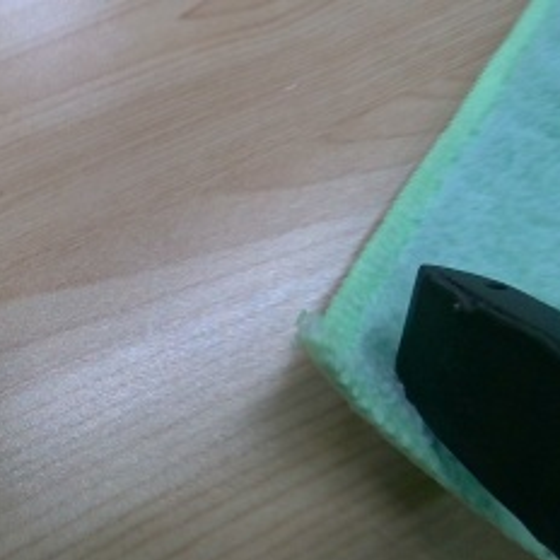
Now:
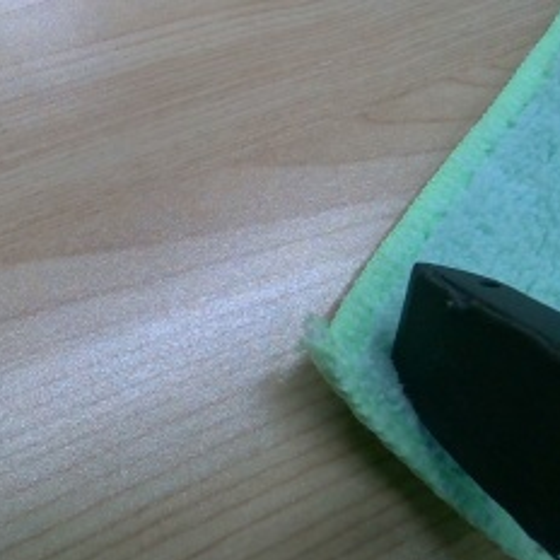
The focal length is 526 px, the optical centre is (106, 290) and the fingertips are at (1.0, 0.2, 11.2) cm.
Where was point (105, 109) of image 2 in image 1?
[83, 150]
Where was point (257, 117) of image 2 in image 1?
[224, 146]
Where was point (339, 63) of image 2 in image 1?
[302, 87]
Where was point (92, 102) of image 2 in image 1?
[72, 144]
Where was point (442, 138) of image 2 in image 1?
[403, 153]
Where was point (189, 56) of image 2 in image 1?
[159, 93]
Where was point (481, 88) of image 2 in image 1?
[441, 100]
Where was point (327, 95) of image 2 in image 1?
[290, 119]
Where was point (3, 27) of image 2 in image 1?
out of view
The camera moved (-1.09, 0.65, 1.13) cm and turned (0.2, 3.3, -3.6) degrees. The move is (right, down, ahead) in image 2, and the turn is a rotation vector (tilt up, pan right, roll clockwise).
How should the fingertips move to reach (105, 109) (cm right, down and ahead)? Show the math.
Same point in image 1: (83, 150)
Lens distortion: small
With the camera's turn undone = (83, 150) rotated by (-0.2, -3.3, 3.6) degrees = (61, 149)
Disparity in x = 61 - 105 = -44 px
Pixels from centre = 61 - 106 = -45 px
Depth = (focal length * move right - pixels from centre * move ahead) / disparity = (526 * (-1.09) - (-45) * 1.13) / (-44) = (-573.34 - (-50.85)) / (-44) = -522.49 / (-44) = 11.9 cm
Right of the camera = (x - centre x) * depth / focal length = (105 - 106) * 11.9 / 526 = 0.0 cm
Down from the camera = (y - centre y) * depth / focal length = (109 - 290) * 11.9 / 526 = -4.1 cm
Offset = (right, down, depth) - fingertips = (0.0, -4.1, 11.9) - (1.0, 0.2, 11.2) = (-1.0, -4.3, 0.7) cm
Between the fingers? no
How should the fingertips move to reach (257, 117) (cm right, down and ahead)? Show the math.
Same point in image 1: (224, 146)
Lens distortion: small
With the camera's turn undone = (224, 146) rotated by (-0.2, -3.3, 3.6) degrees = (201, 156)
Disparity in x = 201 - 257 = -56 px
Pixels from centre = 201 - 106 = 95 px
Depth = (focal length * move right - pixels from centre * move ahead) / disparity = (526 * (-1.09) - 95 * 1.13) / (-56) = (-573.34 - 107.35) / (-56) = -680.69 / (-56) = 12.2 cm
Right of the camera = (x - centre x) * depth / focal length = (257 - 106) * 12.2 / 526 = 3.5 cm
Down from the camera = (y - centre y) * depth / focal length = (117 - 290) * 12.2 / 526 = -4.0 cm
Offset = (right, down, depth) - fingertips = (3.5, -4.0, 12.2) - (1.0, 0.2, 11.2) = (2.5, -4.2, 1.0) cm
Between the fingers? no
